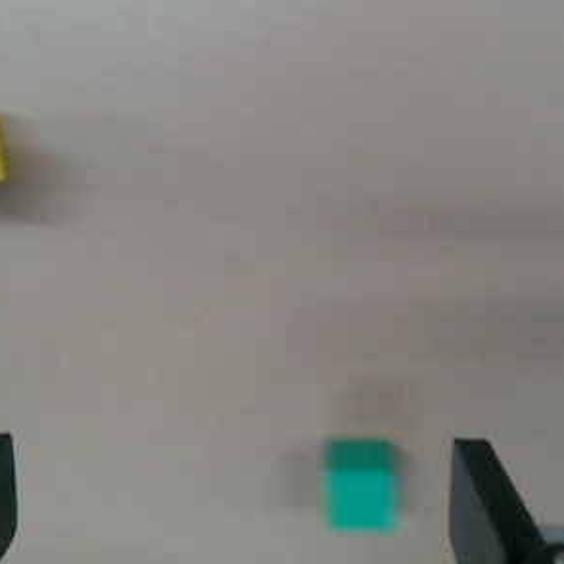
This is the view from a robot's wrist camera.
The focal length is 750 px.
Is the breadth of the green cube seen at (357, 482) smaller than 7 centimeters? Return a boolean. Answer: true
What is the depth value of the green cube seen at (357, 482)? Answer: I'd say 0.534 meters.
